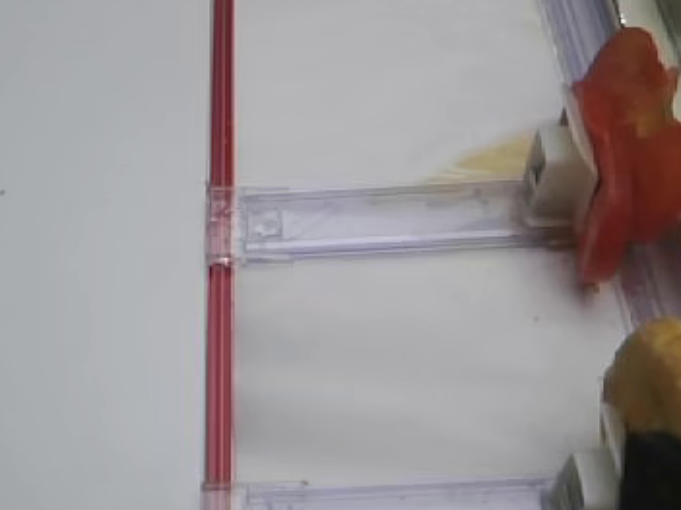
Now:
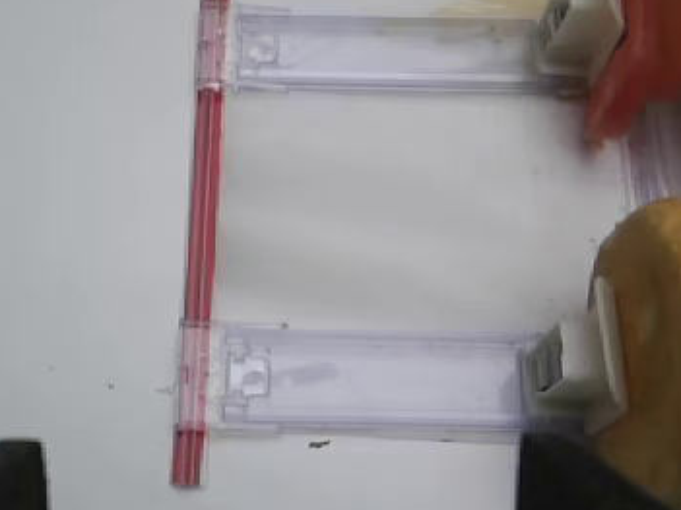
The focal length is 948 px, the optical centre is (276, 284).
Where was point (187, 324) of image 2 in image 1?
[208, 488]
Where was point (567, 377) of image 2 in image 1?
[588, 507]
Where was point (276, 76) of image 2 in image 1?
[281, 247]
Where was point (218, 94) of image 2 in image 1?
[227, 267]
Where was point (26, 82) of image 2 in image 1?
[48, 273]
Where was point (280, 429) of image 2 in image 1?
out of view
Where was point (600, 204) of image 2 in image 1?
[602, 343]
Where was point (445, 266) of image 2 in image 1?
[458, 413]
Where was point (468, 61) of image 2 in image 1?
[459, 221]
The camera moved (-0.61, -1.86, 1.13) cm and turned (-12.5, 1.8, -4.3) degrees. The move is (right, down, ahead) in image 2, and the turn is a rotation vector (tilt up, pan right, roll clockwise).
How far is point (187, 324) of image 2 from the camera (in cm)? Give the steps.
Match in image 1: (208, 488)
Lens distortion: small
Corrected for the turn = (208, 488) rotated by (12.5, -1.8, 4.3) degrees = (173, 272)
Parallax in y = 272 − 324 = -52 px
Pixels from centre = 272 − 284 = -12 px
Depth = (focal length × move down − pixels from centre × move ahead) ÷ parallax = (948 × (-1.86) − (-12) × 1.13) ÷ (-52) = (-1763.28 − (-13.56)) ÷ (-52) = -1749.72 ÷ (-52) = 33.6 cm
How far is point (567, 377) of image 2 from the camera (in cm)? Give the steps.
Match in image 1: (588, 507)
Lens distortion: small
Corrected for the turn = (588, 507) rotated by (12.5, -1.8, 4.3) degrees = (538, 316)
Parallax in y = 316 − 377 = -61 px
Pixels from centre = 316 − 284 = 32 px
Depth = (focal length × move down − pixels from centre × move ahead) ÷ parallax = (948 × (-1.86) − 32 × 1.13) ÷ (-61) = (-1763.28 − 36.16) ÷ (-61) = -1799.44 ÷ (-61) = 29.5 cm
